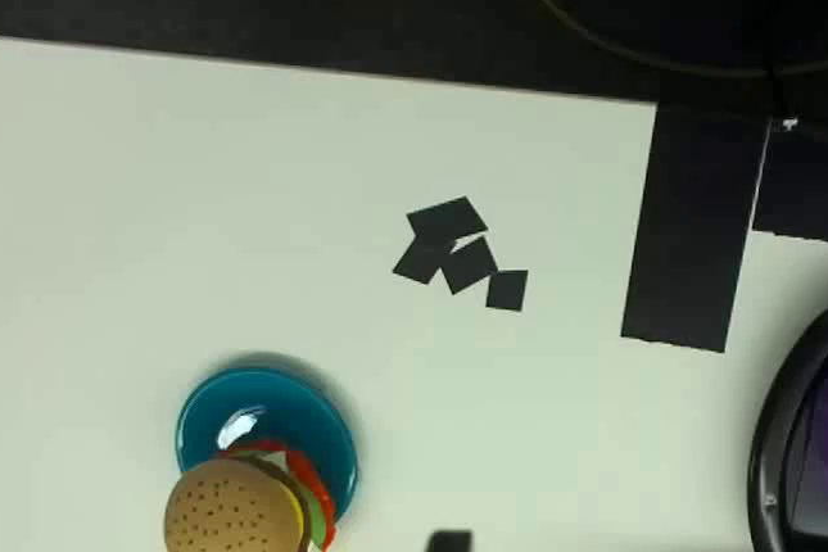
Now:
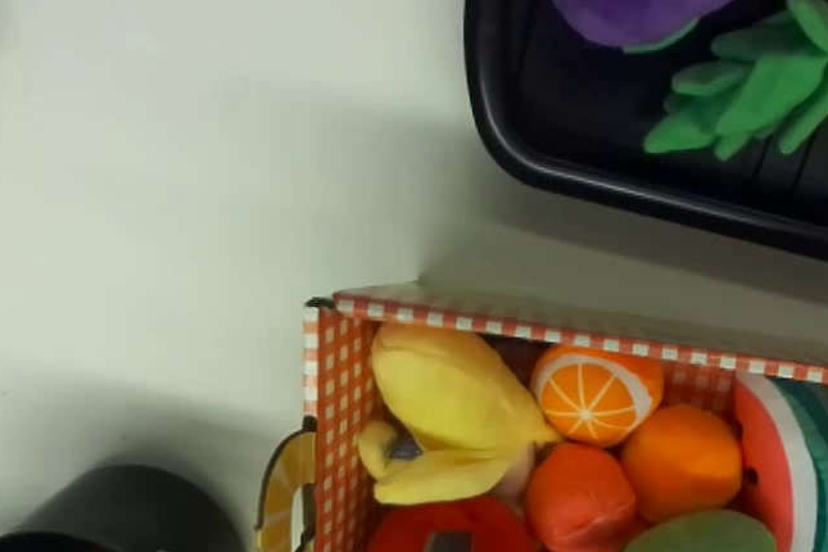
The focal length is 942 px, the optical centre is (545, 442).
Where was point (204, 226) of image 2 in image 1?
out of view
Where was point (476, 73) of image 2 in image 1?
[762, 526]
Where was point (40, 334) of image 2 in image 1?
out of view
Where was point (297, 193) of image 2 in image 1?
out of view
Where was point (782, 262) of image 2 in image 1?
out of view
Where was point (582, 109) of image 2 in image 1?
out of view
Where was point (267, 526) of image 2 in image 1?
out of view
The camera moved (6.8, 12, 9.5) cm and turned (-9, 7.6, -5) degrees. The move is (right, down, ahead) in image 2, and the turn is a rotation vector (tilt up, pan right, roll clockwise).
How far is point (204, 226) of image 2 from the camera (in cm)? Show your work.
In image 1: out of view, so can't triangulate
Depth by eye ≈ 42.9 cm
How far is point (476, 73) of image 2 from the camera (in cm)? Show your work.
In image 1: (762, 526)
Lens distortion: small
Without the rotation = (762, 526) rotated by (9, -7.6, 5) degrees = (632, 390)
Parallax in y = 390 - 73 = 317 px
Pixels from centre = 390 - 442 = -52 px
Depth = (focal length · move down - pixels from centre · move ahead) / parallax = (942 · 12 - (-52) · 9.5) / 317 = (11304 - (-494)) / 317 = 11798 / 317 = 37.2 cm
